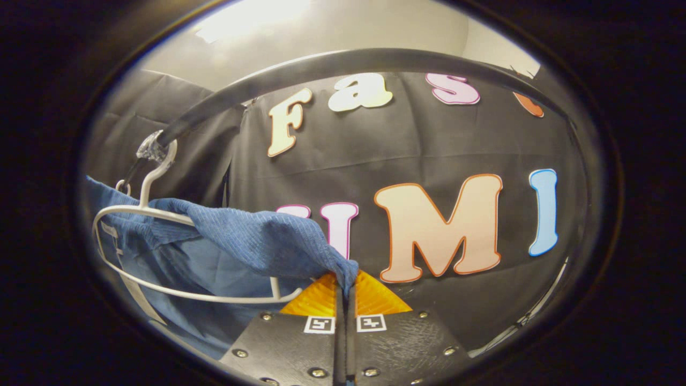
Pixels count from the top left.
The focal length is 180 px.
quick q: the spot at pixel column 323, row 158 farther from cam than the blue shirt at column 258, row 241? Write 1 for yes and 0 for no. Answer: 1
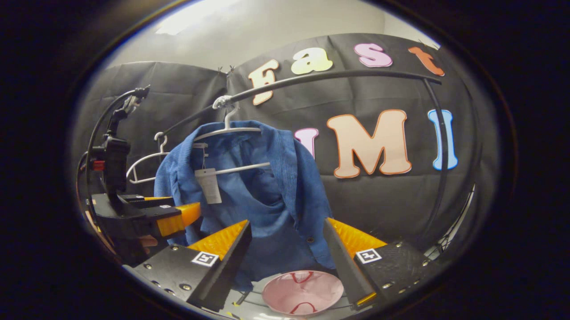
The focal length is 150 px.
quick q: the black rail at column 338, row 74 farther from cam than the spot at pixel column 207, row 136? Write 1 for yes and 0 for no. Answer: 0
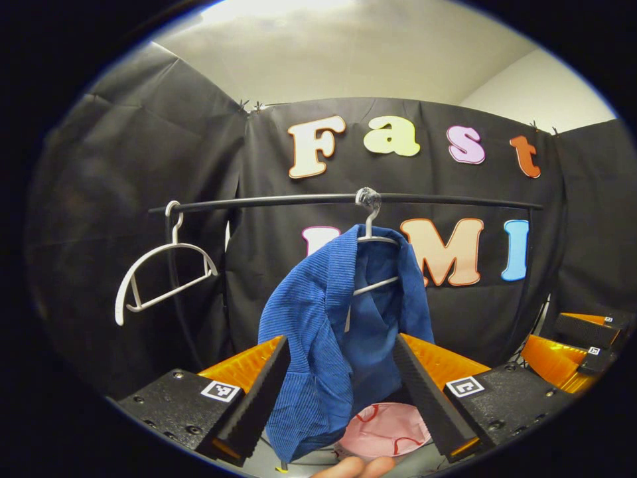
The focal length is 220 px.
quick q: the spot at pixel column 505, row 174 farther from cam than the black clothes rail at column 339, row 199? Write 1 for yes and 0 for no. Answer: 1
